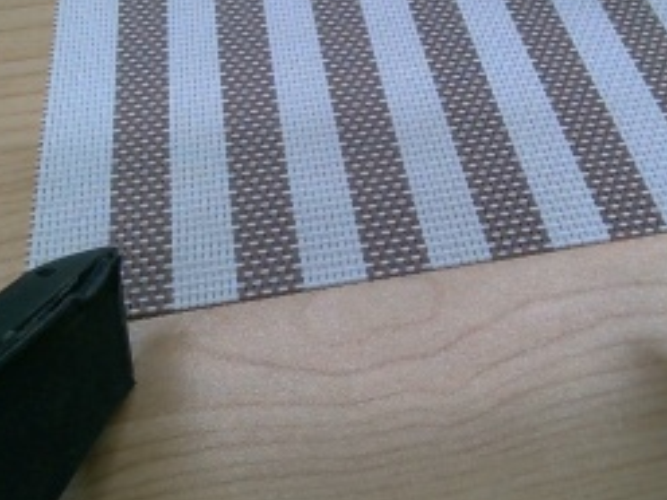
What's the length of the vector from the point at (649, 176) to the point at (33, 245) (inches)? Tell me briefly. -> From the point at (649, 176) to the point at (33, 245) it is 4.7 inches.
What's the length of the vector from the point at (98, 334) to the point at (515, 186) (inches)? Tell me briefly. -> From the point at (98, 334) to the point at (515, 186) it is 3.1 inches.
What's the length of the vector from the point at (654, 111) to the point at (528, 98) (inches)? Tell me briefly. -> From the point at (654, 111) to the point at (528, 98) it is 1.0 inches.
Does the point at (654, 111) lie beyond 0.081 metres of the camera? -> Yes
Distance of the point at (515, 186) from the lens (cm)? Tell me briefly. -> The depth of the point at (515, 186) is 11.2 centimetres.
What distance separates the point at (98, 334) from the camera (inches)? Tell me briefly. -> The z-distance from the camera to the point at (98, 334) is 3.1 inches.
